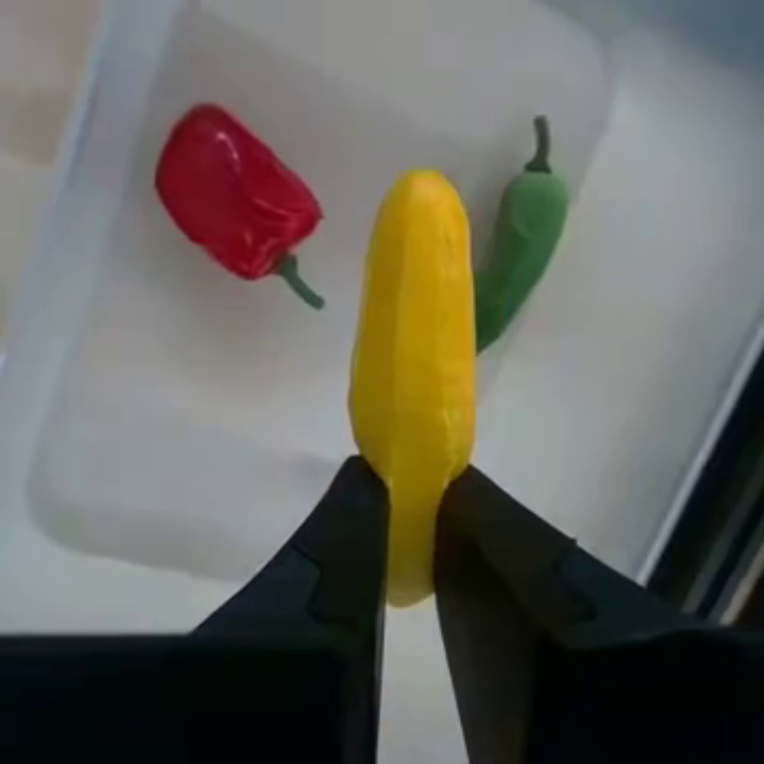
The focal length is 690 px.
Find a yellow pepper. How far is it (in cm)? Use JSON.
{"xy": [410, 363], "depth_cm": 9.4}
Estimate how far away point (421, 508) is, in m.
0.095
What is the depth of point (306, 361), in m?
0.178
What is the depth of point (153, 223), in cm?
15.8
